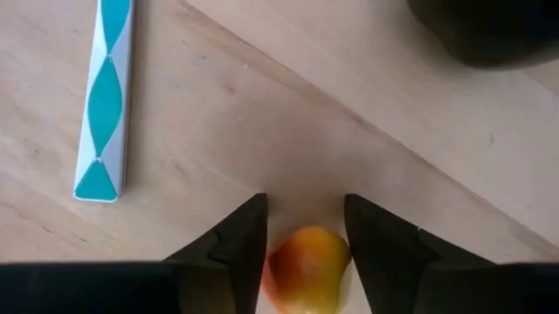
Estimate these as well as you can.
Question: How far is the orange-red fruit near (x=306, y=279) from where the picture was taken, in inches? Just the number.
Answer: 3.6

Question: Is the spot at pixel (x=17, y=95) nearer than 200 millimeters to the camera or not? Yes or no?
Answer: Yes.

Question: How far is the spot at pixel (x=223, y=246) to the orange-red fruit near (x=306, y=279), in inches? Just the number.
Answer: 1.5

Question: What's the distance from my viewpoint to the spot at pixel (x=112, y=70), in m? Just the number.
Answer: 0.093

